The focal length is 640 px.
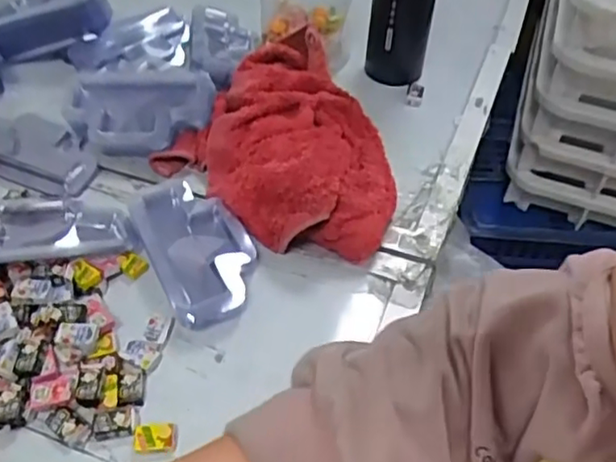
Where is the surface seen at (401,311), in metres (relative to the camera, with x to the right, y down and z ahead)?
(0.071, 0.062, 0.491)

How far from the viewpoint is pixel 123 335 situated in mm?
467

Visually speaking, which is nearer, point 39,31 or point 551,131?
point 39,31

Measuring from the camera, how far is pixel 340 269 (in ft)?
1.707

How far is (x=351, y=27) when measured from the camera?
0.782 metres

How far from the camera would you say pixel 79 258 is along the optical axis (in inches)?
19.60

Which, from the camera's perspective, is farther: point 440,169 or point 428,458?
point 440,169

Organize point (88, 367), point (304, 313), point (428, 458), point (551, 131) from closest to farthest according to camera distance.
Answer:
point (428, 458)
point (88, 367)
point (304, 313)
point (551, 131)

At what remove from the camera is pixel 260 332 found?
18.76 inches

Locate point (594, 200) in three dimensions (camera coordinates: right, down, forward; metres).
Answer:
(0.367, -0.039, 0.829)

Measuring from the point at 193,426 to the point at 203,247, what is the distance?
14.5 cm

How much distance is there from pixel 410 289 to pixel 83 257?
0.850 ft

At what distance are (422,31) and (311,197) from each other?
0.387 m

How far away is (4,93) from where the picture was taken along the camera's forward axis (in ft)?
2.173

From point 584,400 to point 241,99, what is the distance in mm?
411

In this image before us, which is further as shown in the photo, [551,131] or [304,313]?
[551,131]

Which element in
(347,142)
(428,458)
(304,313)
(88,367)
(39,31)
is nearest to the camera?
(428,458)

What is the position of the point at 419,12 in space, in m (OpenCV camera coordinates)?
(0.132, -0.259, 0.769)

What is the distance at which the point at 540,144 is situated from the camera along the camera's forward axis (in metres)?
0.807

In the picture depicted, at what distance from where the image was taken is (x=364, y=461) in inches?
11.23

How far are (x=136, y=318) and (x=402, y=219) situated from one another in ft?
0.774

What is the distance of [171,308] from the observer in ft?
1.563

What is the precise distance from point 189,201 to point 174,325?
0.106 metres
